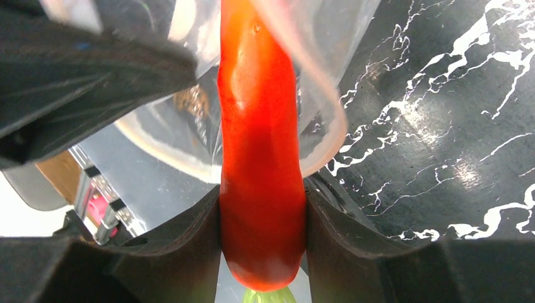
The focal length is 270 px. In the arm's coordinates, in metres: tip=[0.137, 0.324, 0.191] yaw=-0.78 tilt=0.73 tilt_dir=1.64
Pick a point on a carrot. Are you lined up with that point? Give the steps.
Carrot: at (262, 189)
Spot straight below the gripper: (358, 115)
Error right in the image ≈ 0.021 m (measured parallel to the ground, though from here the point appears left of the landing spot)
Error up in the image ≈ 0.024 m (measured parallel to the ground, though from here the point appears below the landing spot)
Image right, in the arm's axes = (cos(yaw), sin(yaw)) = (cos(-0.78), sin(-0.78)) = (0.711, -0.703)
Image up, in the arm's axes = (-sin(yaw), cos(yaw)) = (0.703, 0.711)
Move = error right · image right + error up · image up = 0.021 · (0.711, -0.703) + 0.024 · (0.703, 0.711) = (0.032, 0.002) m
Target = tip + move = (0.137, 0.324) + (0.032, 0.002) = (0.169, 0.326) m
Length of the move = √(0.032² + 0.002²) = 0.032 m
Lined up (within 0.02 m)? 0.032 ≥ 0.02, so no
